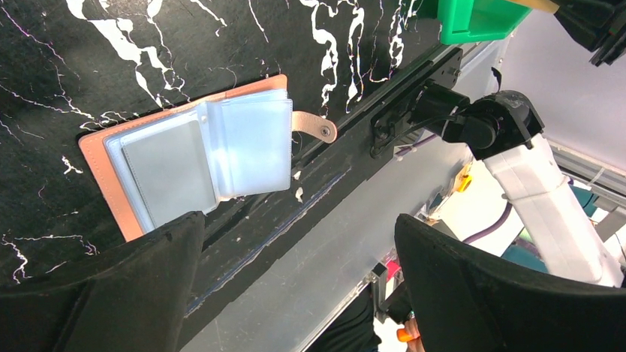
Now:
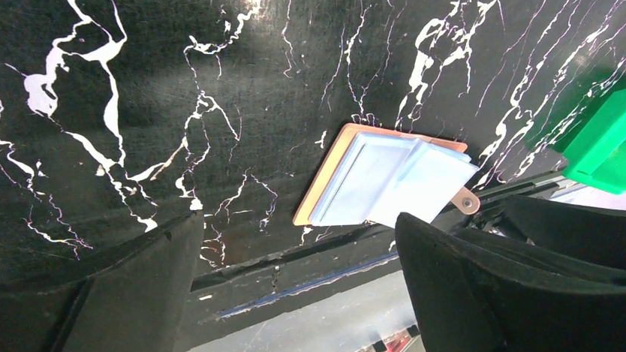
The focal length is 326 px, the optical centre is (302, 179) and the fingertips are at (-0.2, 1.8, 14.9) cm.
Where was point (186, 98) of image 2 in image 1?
out of view
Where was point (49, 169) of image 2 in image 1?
out of view
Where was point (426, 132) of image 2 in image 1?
[214, 90]
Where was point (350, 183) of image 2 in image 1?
[149, 187]
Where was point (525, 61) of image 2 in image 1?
out of view
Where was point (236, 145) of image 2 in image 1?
out of view
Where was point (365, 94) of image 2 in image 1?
[71, 100]
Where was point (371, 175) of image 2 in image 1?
[170, 166]
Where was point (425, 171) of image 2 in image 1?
[241, 128]
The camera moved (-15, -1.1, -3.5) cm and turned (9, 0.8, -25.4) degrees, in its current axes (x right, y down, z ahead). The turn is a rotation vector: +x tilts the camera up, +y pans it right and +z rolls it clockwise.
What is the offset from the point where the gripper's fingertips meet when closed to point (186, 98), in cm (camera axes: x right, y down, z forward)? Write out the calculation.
Same point in image 1: out of view, so can't triangulate
Depth ≈ 17.2 cm
Right of the camera = (x − centre x) × depth ÷ focal length = (186 − 302) × 17.2 ÷ 326 = -6.1 cm
Down from the camera = (y − centre y) × depth ÷ focal length = (98 − 179) × 17.2 ÷ 326 = -4.3 cm
Offset = (right, down, depth) − fingertips = (-6.1, -4.3, 17.2) − (-0.2, 1.8, 14.9) = (-5.9, -6.1, 2.3) cm
Would the fingertips close on that exact spot? no
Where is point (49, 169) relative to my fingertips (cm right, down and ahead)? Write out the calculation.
Same point in image 1: out of view, so can't triangulate
Depth ≈ 16.7 cm
Right of the camera ≈ -13.2 cm
Down from the camera ≈ -0.5 cm
Offset = (right, down, depth) − fingertips = (-13.2, -0.5, 16.7) − (-0.2, 1.8, 14.9) = (-13.0, -2.3, 1.8) cm
Would the fingertips close on that exact spot? no
